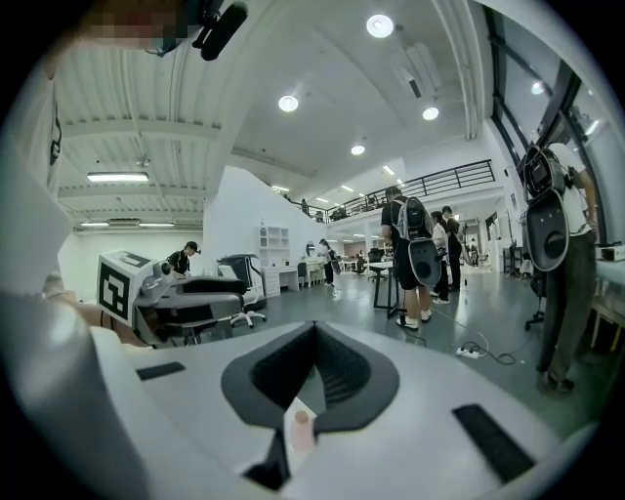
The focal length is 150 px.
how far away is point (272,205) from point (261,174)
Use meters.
about 4.572m

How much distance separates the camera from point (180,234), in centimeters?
about 429.7cm

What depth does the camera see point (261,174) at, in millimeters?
about 7667mm

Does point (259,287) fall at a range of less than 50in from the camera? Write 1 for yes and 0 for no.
0

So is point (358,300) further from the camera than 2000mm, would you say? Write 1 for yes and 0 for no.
1

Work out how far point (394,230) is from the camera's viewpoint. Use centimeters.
about 156.9cm

